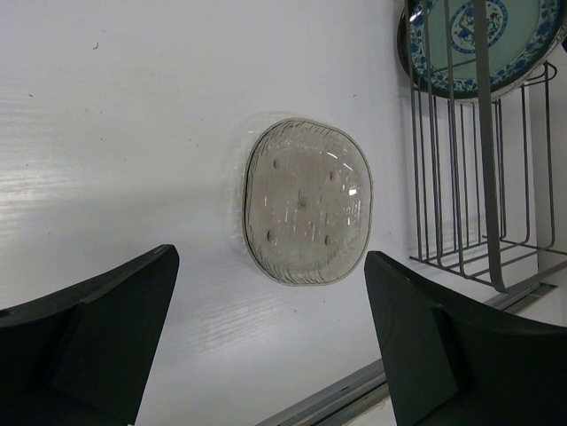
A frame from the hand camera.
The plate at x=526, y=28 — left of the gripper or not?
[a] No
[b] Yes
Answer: [a] No
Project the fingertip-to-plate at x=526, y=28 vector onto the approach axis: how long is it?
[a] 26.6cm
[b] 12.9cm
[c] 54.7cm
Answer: [a] 26.6cm
